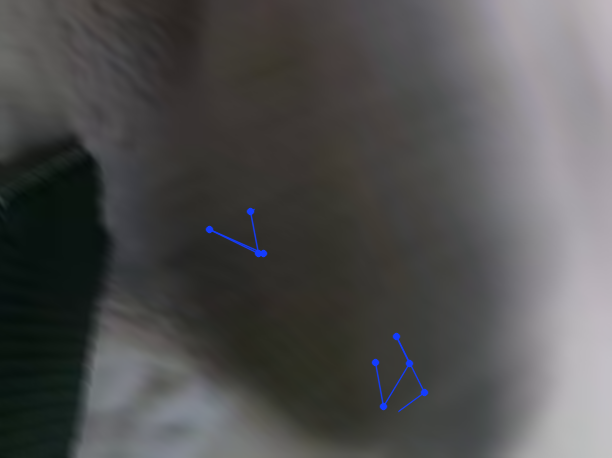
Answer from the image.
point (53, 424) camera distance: 3.3 inches
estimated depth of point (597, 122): 5.8 inches
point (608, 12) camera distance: 6.1 inches
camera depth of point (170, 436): 4.1 inches
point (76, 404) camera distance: 3.4 inches
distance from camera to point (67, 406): 3.4 inches
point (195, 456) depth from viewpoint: 4.2 inches
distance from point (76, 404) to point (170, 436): 0.8 inches
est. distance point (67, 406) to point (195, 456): 0.9 inches
